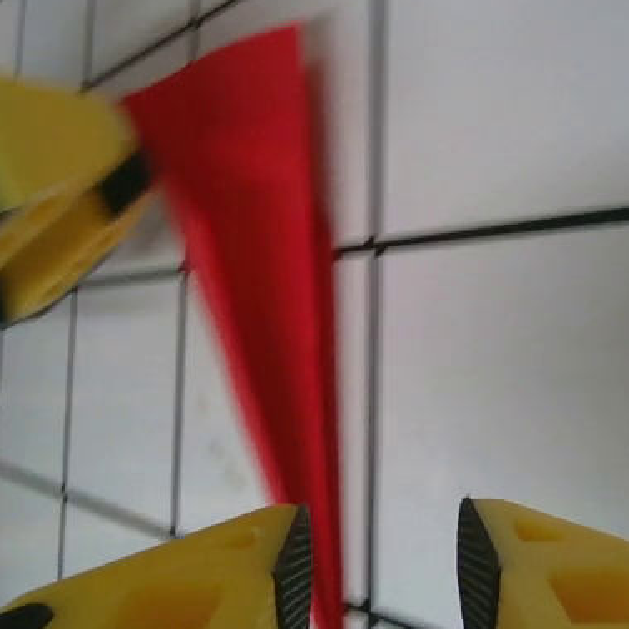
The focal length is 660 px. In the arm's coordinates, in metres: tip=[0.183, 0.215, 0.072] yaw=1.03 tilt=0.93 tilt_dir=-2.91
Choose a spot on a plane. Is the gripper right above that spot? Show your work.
Plane: pixel (257, 220)
Spot straight below the gripper: (592, 485)
Offset right in the picture ≈ -0.099 m
Offset up in the picture ≈ 0.074 m
Picture right, in the arm's axes = (cos(yaw), sin(yaw)) = (cos(1.03), sin(1.03)) = (0.515, 0.857)
Picture up, in the arm's axes = (-sin(yaw), cos(yaw)) = (-0.857, 0.515)
Move = offset right × picture right + offset up × picture up = -0.099 × (0.515, 0.857) + 0.074 × (-0.857, 0.515) = (-0.114, -0.047) m
Goal = tip + move = (0.183, 0.215) + (-0.114, -0.047) = (0.069, 0.168) m
Distance to move = √((-0.114)² + (-0.047)²) = 0.123 m
Lined up (within 0.02 m)? 0.123 ≥ 0.02, so no
